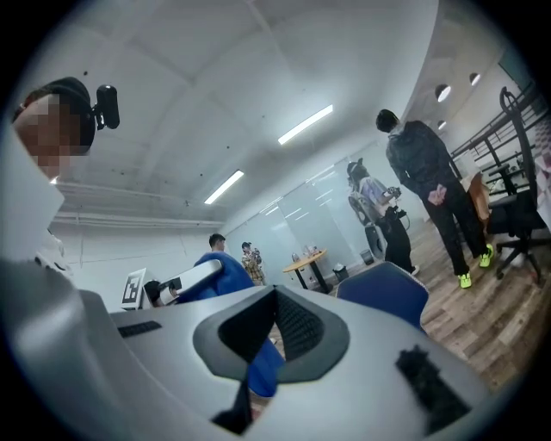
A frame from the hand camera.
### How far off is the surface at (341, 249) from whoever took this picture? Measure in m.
approximately 2.72 m

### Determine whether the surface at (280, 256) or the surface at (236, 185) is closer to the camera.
the surface at (280, 256)

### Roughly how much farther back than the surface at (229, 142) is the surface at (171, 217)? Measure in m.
approximately 0.43 m

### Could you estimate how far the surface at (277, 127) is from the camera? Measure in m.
approximately 2.68 m

